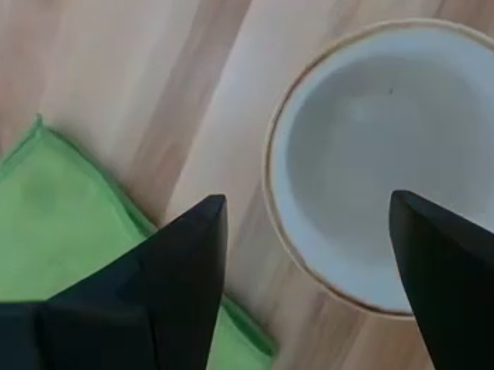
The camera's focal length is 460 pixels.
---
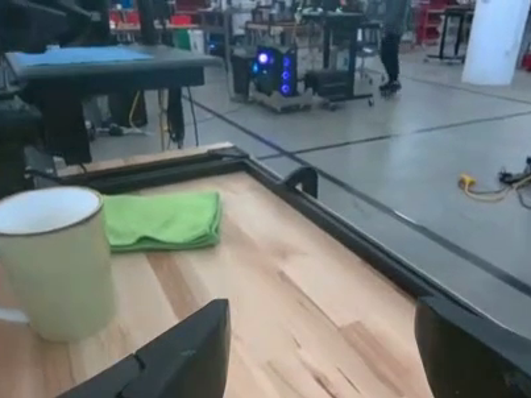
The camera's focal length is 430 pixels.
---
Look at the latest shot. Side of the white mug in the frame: left.
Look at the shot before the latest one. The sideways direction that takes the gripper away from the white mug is left.
